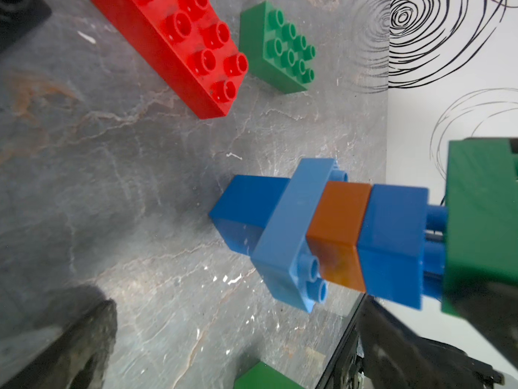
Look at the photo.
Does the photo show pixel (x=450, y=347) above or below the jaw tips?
below
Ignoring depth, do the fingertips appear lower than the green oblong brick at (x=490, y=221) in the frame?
yes
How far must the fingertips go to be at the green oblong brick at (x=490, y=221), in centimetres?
9.2 cm
